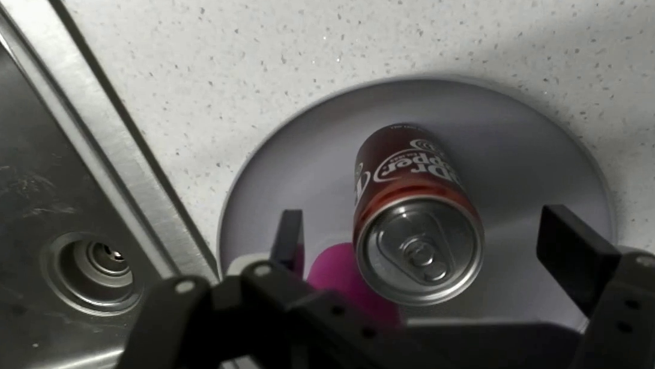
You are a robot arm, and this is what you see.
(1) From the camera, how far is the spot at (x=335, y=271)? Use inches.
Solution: The camera is 10.9 inches from the spot at (x=335, y=271).
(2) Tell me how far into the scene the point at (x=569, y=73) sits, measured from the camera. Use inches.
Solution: Somewhere near 9.9 inches.
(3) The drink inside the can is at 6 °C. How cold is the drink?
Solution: It's at 6 °C.
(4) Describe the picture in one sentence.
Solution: A dark red Dr Pepper can sits on a round grey plate with a bright pink object, on a speckled pale counter beside a metal sink, with black gripper fingers in the foreground.
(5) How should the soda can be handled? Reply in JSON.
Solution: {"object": "soda can", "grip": "gently around the sides", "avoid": "squeezing hard or shaking"}
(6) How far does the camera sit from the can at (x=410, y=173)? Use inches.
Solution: 7.6 inches from the camera.
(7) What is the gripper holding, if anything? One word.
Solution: Nothing
